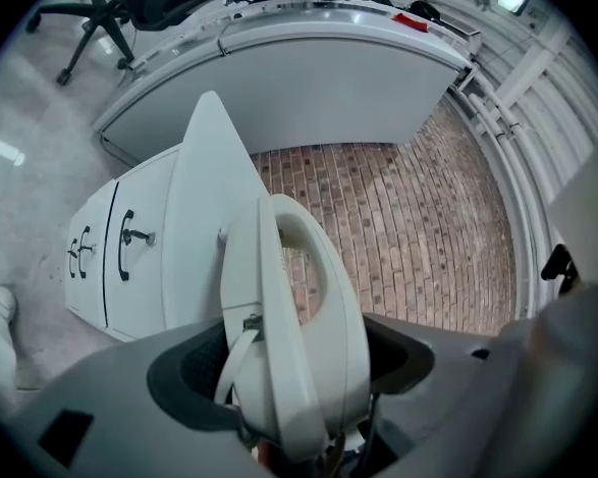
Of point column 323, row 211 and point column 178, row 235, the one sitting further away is point column 323, row 211.
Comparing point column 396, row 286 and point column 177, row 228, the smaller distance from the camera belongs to point column 177, row 228.
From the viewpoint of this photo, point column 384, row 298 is 63.0 centimetres away.
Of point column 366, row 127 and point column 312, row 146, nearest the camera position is point column 366, row 127.
